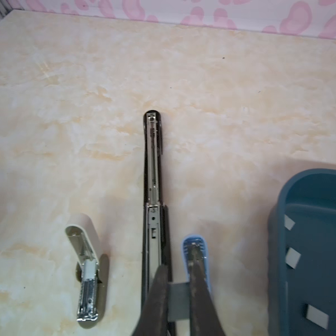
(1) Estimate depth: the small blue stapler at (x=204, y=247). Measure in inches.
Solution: Roughly 7.5in.
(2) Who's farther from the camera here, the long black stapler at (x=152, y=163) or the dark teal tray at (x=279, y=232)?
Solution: The long black stapler.
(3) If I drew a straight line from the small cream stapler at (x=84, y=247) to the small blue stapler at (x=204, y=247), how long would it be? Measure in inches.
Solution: Roughly 4.9in.
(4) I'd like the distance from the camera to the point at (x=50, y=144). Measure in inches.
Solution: Roughly 12.6in.
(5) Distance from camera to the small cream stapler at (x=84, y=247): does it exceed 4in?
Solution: Yes.
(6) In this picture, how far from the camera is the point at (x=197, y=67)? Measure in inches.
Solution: Roughly 14.5in.
